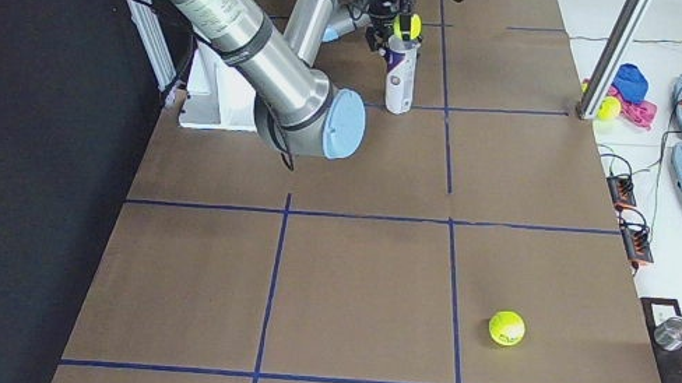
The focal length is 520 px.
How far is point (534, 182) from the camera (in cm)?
130.6
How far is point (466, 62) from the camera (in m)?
1.583
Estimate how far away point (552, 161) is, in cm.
134.8
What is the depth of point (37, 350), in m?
1.129
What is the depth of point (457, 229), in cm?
122.5
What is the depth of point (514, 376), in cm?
101.9
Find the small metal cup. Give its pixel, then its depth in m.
(671, 333), 1.079 m
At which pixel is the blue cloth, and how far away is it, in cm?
(629, 80), 167.1 cm
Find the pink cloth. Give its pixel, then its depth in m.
(643, 113), 1.573 m
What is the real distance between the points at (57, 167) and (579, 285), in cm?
117.0
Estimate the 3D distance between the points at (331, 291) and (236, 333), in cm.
21.8
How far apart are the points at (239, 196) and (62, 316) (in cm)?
49.0
